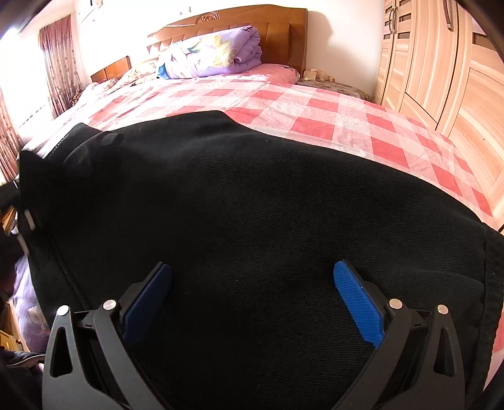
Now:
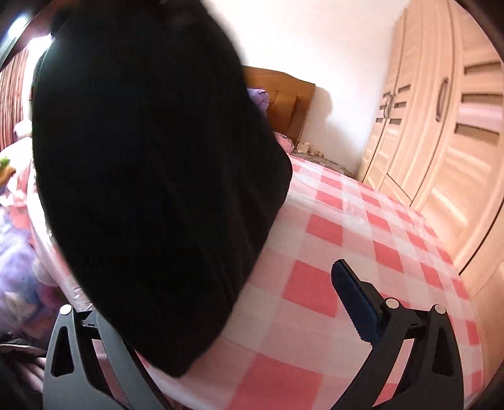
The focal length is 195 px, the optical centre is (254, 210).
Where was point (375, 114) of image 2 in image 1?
[381, 31]
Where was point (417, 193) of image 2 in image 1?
[442, 114]
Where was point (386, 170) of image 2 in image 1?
[403, 88]
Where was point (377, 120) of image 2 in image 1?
[385, 36]
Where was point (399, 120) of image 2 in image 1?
[408, 33]
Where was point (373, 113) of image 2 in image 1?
[379, 30]
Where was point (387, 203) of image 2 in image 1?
[405, 126]
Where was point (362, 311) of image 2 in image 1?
on the gripper
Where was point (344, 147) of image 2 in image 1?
[355, 68]
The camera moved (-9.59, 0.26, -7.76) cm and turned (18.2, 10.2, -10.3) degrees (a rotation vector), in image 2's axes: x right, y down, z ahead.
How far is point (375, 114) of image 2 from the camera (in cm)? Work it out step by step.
Match in image 1: (381, 31)
Lens distortion: too large to triangulate
Estimated depth ~ 134.7 cm
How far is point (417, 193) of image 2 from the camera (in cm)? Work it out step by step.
Match in image 1: (442, 114)
Lens distortion: too large to triangulate
Estimated depth ~ 52.8 cm
